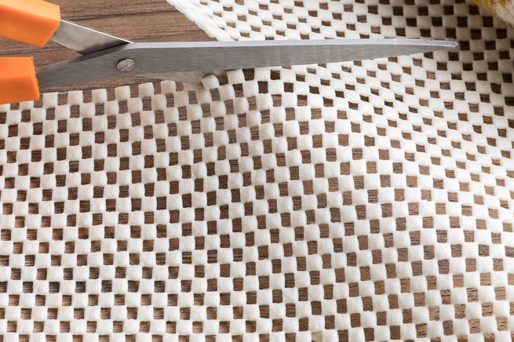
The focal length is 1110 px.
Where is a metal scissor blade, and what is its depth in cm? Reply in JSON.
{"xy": [221, 57], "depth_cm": 36.1}
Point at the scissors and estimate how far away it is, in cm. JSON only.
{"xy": [85, 41], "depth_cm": 35.6}
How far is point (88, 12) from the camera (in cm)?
41.7
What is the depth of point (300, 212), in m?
0.372
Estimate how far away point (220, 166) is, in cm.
38.2
